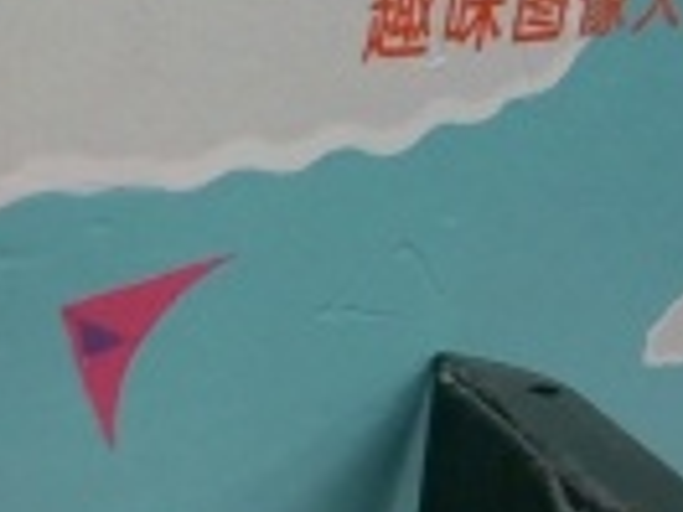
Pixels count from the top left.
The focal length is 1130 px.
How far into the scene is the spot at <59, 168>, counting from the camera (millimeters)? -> 66 millimeters
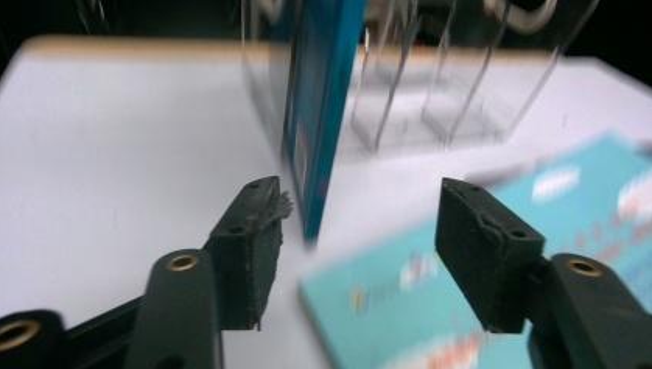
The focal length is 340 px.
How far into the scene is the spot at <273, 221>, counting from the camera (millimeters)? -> 84 millimeters
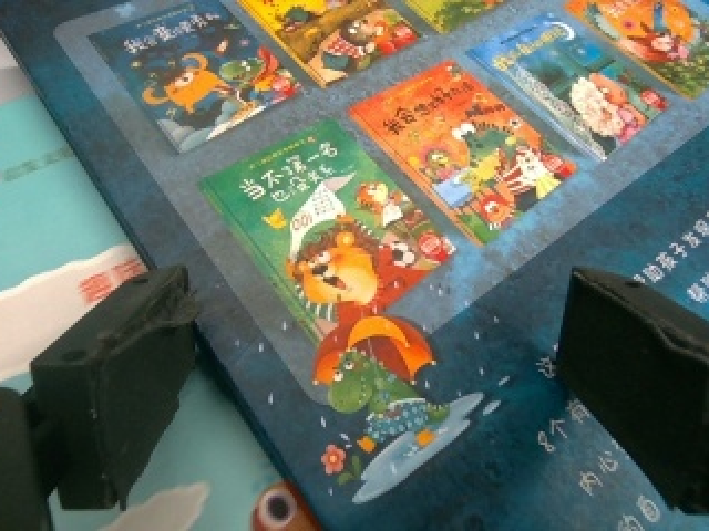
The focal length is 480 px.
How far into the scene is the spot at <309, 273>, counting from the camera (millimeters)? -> 99 millimeters
